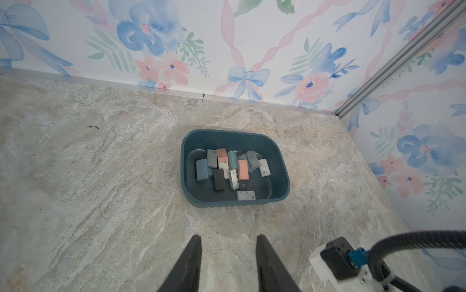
(1) What's the approach distance from the fingertips to the pink eraser at (243, 175)?
Solution: ~10.1 inches.
(2) How far laterally do the gripper fingers have to travel to be aligned with the white eraser at (264, 166)?
Solution: Right by 3.7 inches.
(3) How far from the tips of my gripper is the black eraser at (219, 177)?
Solution: ~11.1 inches.
(4) Does aligning the hand with the dark teal plastic storage box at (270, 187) involve moving right? Write 1 for yes and 0 for no.
Solution: 1
(5) The pink eraser at (243, 175), relative to the gripper: left side or right side?
Solution: Right.
